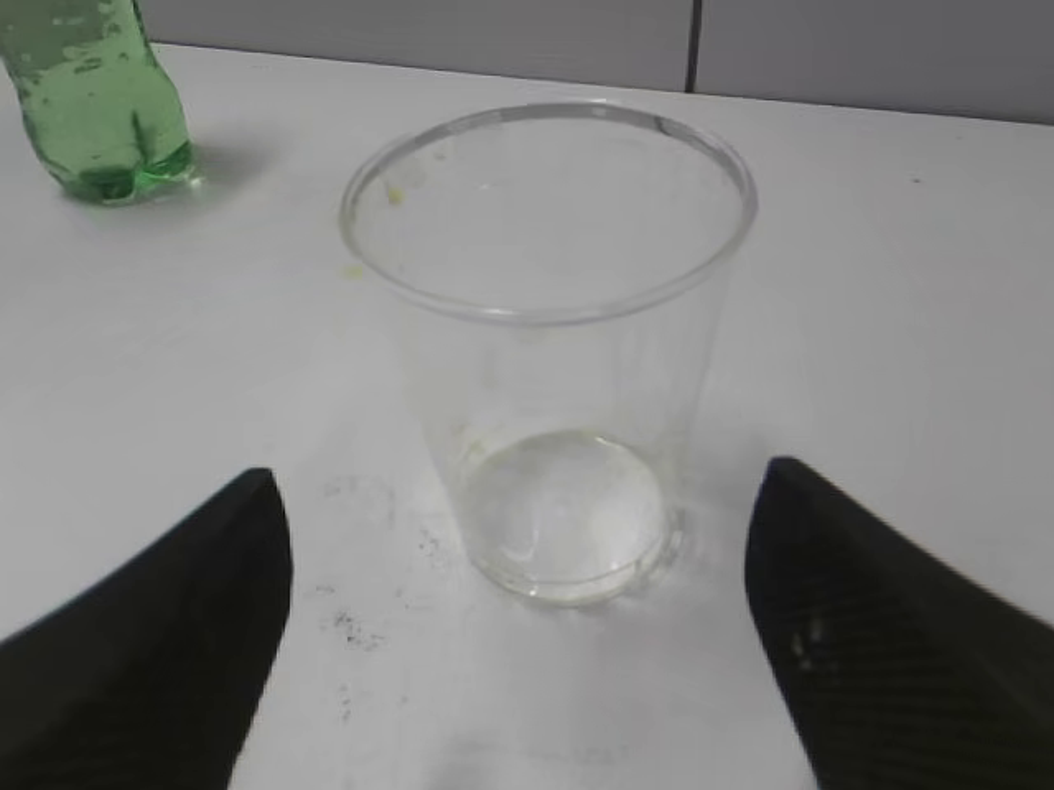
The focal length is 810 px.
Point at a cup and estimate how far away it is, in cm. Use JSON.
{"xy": [554, 242], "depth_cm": 20.4}
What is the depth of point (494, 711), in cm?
16.8
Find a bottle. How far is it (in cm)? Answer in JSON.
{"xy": [96, 94], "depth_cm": 31.4}
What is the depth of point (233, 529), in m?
0.098
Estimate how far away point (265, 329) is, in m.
0.269
